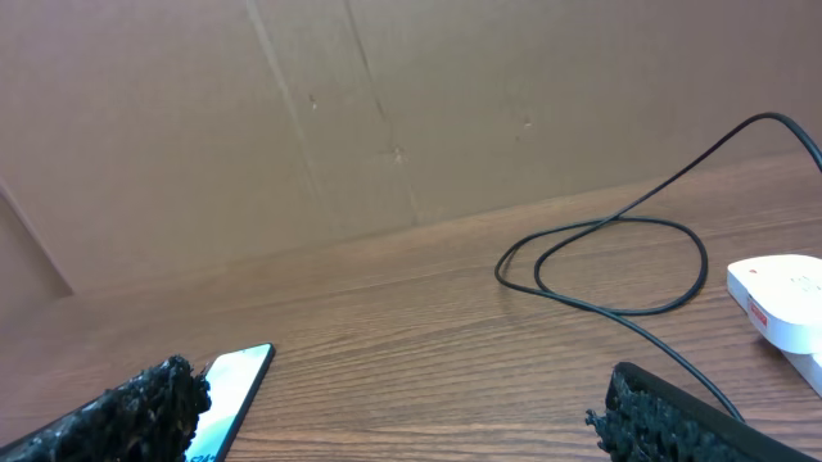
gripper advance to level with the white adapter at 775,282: 176 millimeters
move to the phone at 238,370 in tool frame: Left by 184 millimeters / down by 251 millimeters / forward by 269 millimeters
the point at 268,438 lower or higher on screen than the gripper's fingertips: Lower
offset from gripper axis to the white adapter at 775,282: Right by 254 millimeters / down by 82 millimeters
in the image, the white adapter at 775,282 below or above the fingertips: Above
